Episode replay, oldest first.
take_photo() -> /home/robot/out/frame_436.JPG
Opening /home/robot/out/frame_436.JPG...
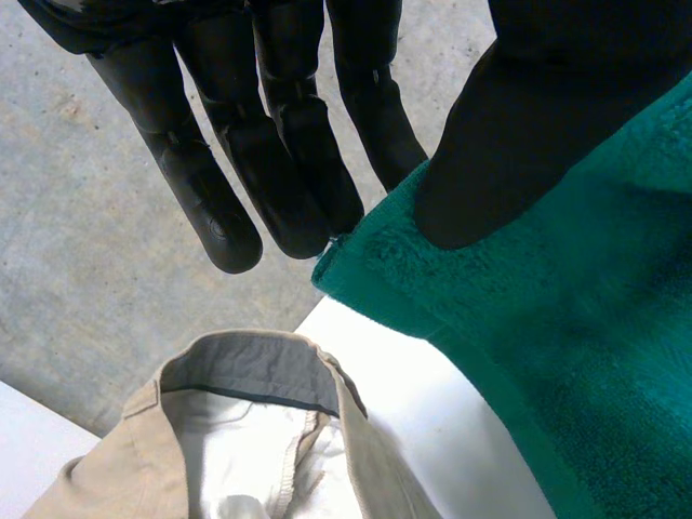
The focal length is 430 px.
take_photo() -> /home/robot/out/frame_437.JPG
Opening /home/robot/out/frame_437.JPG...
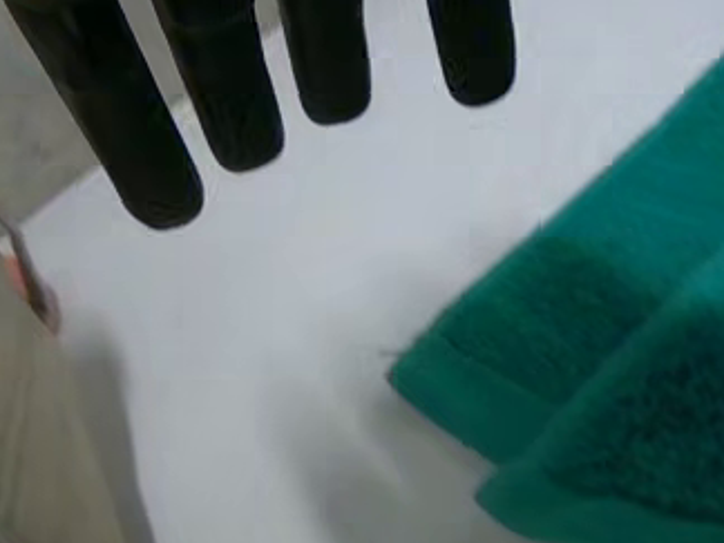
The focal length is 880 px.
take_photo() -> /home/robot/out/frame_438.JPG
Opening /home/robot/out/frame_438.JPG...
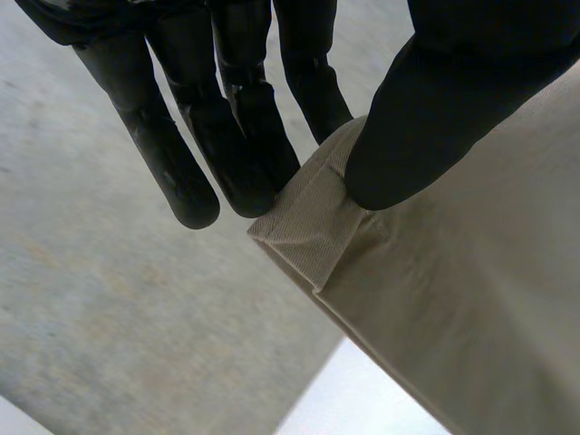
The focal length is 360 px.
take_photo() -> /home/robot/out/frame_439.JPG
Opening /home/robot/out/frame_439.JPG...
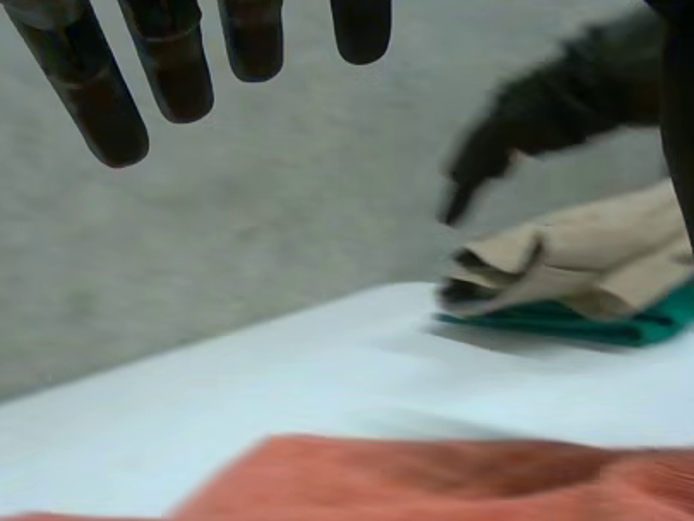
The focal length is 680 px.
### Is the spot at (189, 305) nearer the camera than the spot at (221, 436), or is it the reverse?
spot at (221, 436)

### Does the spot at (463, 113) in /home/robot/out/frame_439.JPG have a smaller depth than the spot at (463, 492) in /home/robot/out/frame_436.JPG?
Nope.

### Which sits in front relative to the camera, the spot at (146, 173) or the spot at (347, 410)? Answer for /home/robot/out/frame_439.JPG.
spot at (347, 410)

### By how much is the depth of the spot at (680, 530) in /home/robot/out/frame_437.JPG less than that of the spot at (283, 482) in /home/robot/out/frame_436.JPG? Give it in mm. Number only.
93

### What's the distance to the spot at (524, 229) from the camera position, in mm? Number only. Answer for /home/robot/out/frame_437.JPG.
248

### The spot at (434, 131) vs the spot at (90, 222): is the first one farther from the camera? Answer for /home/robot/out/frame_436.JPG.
Yep.

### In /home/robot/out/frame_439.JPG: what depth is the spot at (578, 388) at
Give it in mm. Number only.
445

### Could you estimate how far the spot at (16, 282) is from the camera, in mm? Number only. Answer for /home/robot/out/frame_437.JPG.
279

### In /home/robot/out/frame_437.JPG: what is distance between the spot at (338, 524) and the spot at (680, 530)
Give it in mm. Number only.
87

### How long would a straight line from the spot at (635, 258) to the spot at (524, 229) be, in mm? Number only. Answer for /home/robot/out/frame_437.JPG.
49

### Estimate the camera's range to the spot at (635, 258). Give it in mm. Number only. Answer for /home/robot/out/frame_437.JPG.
204

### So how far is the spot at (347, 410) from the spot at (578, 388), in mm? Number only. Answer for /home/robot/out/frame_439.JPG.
160

